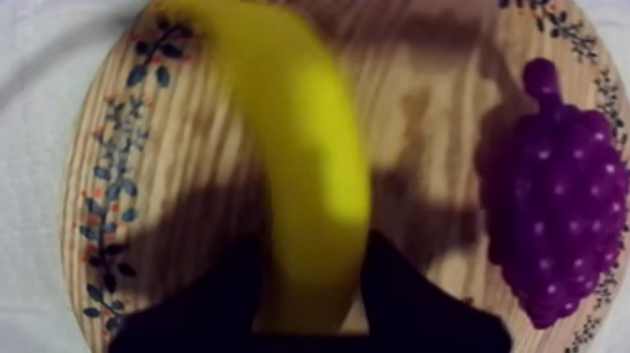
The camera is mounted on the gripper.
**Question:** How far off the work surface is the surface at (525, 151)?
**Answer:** It's 2.8 centimetres up.

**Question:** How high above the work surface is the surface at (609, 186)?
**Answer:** Its height is 4.8 centimetres.

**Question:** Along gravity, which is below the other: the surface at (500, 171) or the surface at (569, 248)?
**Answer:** The surface at (500, 171) is lower.

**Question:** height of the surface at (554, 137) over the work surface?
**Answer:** Its height is 3.6 centimetres.

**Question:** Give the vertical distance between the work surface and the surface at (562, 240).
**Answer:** It's 4.3 centimetres up.

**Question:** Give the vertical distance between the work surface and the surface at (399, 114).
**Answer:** It's 0.0 centimetres up.

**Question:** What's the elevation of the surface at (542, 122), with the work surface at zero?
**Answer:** It's 3.0 centimetres up.

